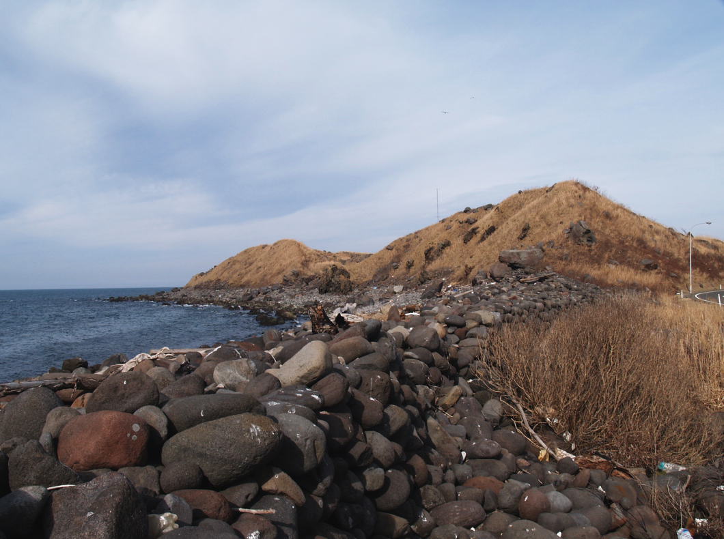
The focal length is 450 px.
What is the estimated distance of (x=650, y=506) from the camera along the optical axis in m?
5.20

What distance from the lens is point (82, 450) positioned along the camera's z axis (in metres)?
2.83

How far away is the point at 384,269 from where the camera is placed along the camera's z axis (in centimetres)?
4144

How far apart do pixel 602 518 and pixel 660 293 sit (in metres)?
18.2

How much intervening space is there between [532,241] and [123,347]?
889 inches

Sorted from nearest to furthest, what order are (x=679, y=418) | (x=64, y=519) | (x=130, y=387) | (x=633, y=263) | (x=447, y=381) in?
(x=64, y=519), (x=130, y=387), (x=679, y=418), (x=447, y=381), (x=633, y=263)

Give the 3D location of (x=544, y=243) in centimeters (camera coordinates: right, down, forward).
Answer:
(1016, -143, 2538)

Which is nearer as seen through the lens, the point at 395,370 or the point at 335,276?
the point at 395,370

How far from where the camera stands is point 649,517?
5012 mm

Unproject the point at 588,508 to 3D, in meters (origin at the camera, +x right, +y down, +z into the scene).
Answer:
(2.51, 2.65, 5.04)

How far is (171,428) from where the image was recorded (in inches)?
128

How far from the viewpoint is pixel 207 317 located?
1356 inches

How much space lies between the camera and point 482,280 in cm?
2078

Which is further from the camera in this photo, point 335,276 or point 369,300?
point 335,276

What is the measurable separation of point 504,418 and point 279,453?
494 cm

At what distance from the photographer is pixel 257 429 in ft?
9.93

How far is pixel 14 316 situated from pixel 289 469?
170 feet

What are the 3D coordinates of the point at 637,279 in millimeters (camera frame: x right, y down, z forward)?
(13039, 469, 21500)

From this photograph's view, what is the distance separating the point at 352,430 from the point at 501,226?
98.1 feet

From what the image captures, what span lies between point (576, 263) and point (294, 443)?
22491mm

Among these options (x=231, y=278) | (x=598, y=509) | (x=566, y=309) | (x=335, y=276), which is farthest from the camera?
(x=231, y=278)

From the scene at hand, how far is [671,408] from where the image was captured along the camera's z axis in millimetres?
6059

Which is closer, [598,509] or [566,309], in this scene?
[598,509]
